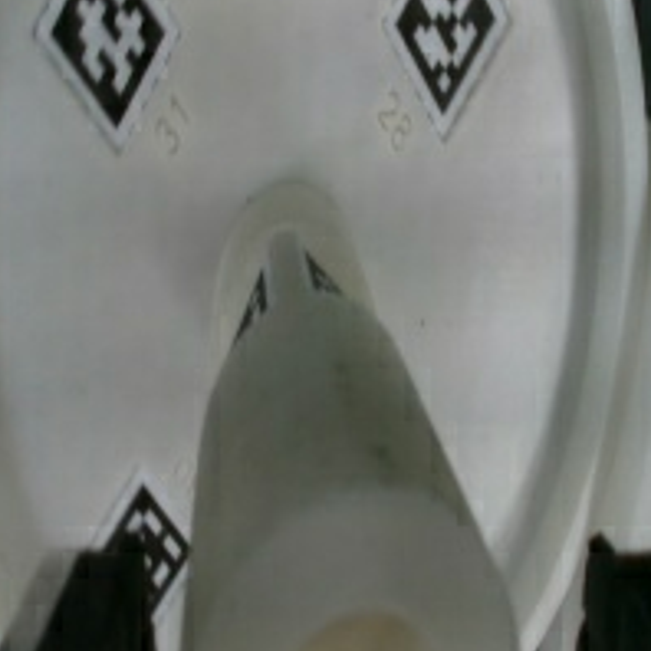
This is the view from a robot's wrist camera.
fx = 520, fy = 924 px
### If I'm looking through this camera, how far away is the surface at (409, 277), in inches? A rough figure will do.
6 inches.

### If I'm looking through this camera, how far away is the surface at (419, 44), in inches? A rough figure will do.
5 inches.

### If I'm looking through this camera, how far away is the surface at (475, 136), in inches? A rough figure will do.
6 inches.

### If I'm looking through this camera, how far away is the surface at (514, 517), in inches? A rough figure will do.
7 inches.

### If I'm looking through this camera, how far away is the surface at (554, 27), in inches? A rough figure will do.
5 inches.

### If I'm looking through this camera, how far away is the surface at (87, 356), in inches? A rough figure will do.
6 inches.

